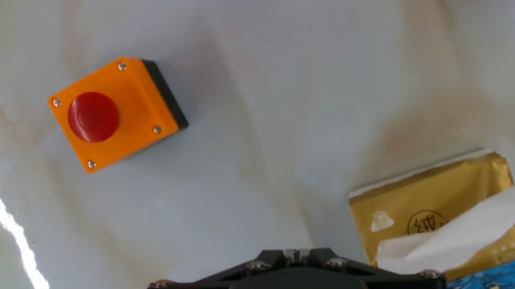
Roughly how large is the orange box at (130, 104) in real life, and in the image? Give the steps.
True size ≈ 9.6 cm
Edges: (67, 139), (166, 85)
Size in pixels = sqrt((166 - 67)^2 + (139 - 85)^2) = 113 px
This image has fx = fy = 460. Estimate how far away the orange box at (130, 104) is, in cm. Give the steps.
Distance = focal length * true size / size in pixels = 460 * 9.6 / 113 = 39.1 cm
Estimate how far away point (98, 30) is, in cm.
44.1
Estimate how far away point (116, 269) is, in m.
0.472
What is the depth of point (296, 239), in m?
0.454
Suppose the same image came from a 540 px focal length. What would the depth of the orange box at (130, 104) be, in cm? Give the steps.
Distance = focal length * true size / size in pixels = 540 * 9.6 / 113 = 45.9 cm
